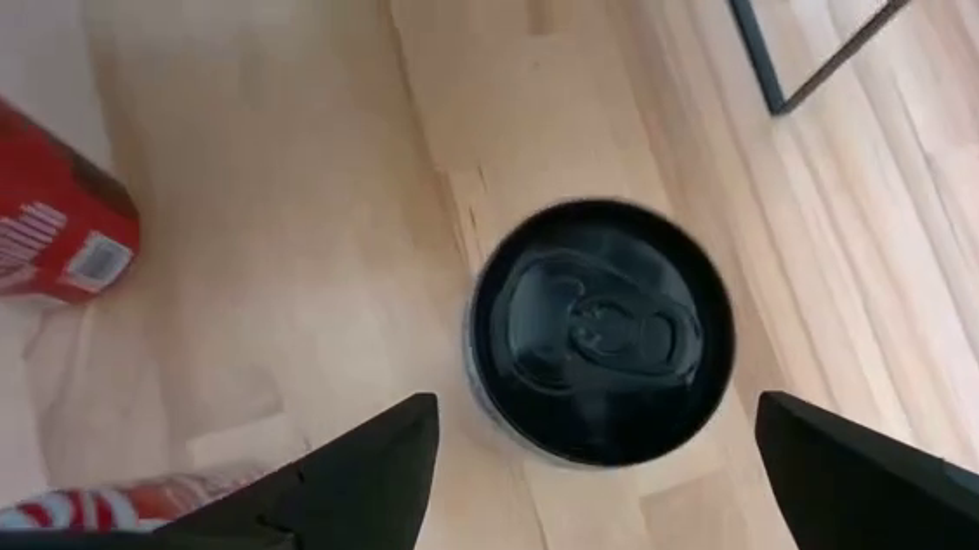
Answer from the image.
1. What's the along-axis gap between the gripper tips and the red Coca-Cola can near x=66, y=207? Roughly is fine.
10 cm
2. lateral delta fingertips to the red Coca-Cola can near x=66, y=207
Roughly is fine.
18 cm left
3. In the wrist cam view, is the red Coca-Cola can near x=66, y=207 up or down from where the gripper points, and by how much? Roughly is fine.
2 cm up
